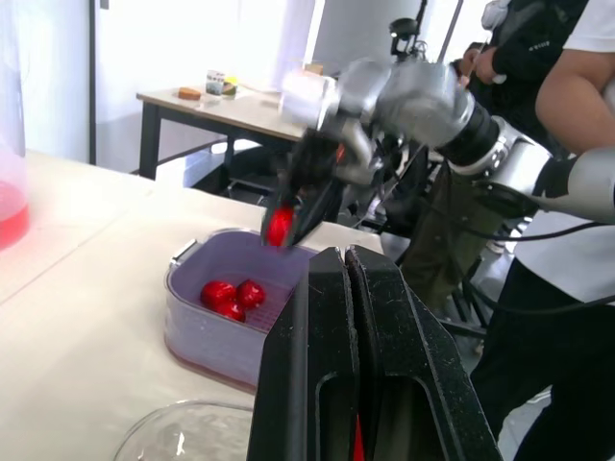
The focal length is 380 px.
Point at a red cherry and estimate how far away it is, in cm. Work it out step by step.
Pixel: (251, 293)
Edges: (240, 285), (259, 304)
Size in pixels = √((259 − 240)² + (304 − 285)²) = 27 px
Physical size ≈ 2.8 cm
Distance from the camera = focal length × physical size ÷ size in pixels = 380 × 2.8 ÷ 27 = 39.4 cm
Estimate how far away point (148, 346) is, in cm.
33.3
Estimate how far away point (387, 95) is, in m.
0.278
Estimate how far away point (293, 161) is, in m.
0.280
